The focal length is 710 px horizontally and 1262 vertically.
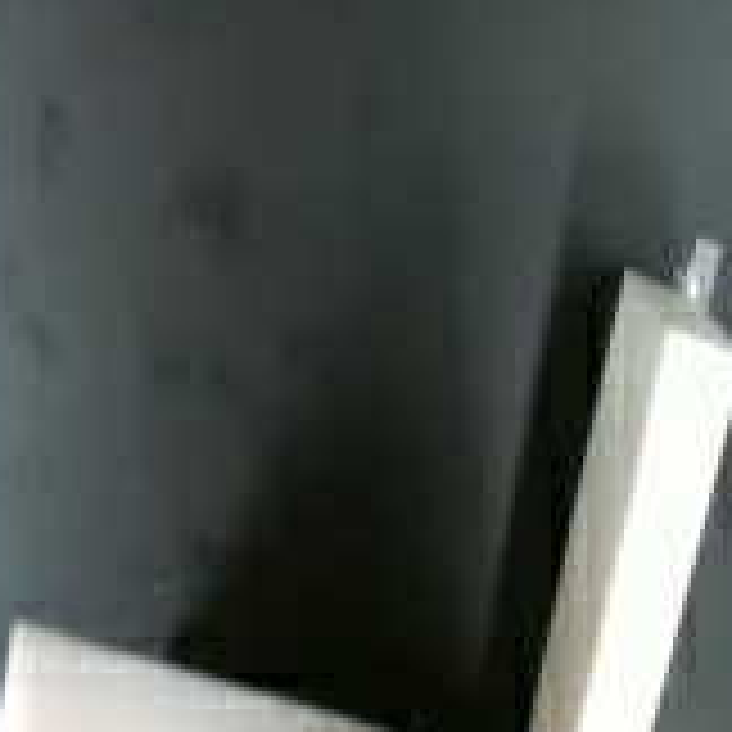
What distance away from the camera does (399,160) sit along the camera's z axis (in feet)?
0.640

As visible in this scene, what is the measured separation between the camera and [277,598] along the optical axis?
219 mm

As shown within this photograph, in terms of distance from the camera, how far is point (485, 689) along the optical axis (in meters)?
0.226

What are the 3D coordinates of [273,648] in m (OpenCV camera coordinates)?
(-0.029, 0.050, 0.222)

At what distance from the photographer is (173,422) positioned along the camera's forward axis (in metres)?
0.208

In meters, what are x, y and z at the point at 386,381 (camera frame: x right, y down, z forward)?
(0.006, 0.003, 0.207)

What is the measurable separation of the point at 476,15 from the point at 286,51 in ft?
0.164

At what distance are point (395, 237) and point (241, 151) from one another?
4.4 cm

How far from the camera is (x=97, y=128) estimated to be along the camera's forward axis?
0.629 feet

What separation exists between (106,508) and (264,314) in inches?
2.31

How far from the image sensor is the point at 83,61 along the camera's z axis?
18.8 centimetres

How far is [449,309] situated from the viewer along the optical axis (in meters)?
0.203

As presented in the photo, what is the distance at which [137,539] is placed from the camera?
21.4cm

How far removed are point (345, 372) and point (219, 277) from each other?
3.8cm

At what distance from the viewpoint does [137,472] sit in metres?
0.210

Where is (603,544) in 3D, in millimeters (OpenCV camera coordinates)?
(65, 28, 195)

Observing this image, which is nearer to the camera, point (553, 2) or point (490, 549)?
point (553, 2)

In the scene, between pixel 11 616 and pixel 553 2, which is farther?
pixel 11 616

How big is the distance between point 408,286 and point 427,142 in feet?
0.076
